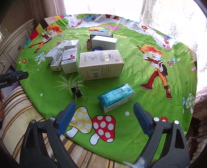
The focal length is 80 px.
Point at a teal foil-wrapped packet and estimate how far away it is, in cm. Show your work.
Location: (115, 97)
Endpoints: (100, 105), (132, 89)
Apparent size = √((132 - 100)² + (105 - 89)²) = 36 px
Physical size ≈ 7.0 cm
Distance = focal length · physical size / apparent size = 80 · 7.0 / 36 = 15.6 cm
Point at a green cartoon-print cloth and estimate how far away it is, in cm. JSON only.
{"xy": [135, 77], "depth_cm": 20.6}
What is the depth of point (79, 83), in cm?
19.3
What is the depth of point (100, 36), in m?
0.245
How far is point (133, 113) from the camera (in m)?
0.154
